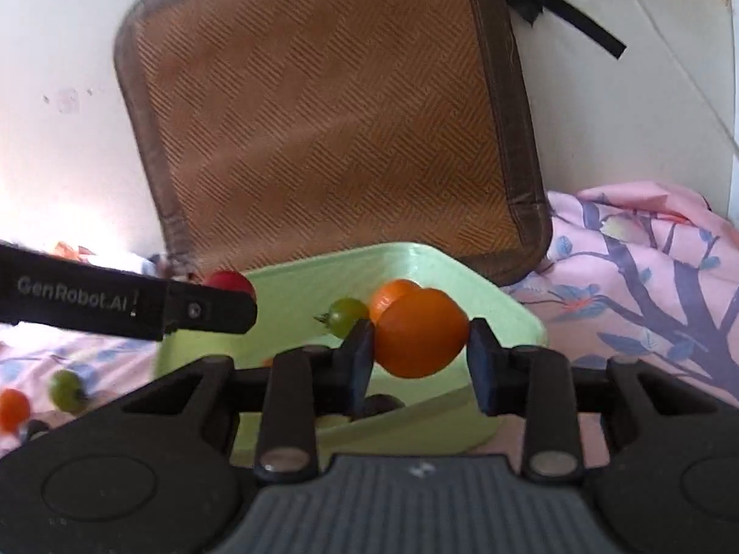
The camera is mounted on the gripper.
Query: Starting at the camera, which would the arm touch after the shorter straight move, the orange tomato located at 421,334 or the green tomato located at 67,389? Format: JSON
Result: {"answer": "the orange tomato"}
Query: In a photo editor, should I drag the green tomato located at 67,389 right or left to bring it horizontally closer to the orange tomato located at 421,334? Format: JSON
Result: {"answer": "right"}
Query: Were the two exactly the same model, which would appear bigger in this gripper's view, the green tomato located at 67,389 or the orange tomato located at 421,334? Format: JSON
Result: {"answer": "the orange tomato"}
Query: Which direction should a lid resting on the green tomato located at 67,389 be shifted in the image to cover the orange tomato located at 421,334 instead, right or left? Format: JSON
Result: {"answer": "right"}
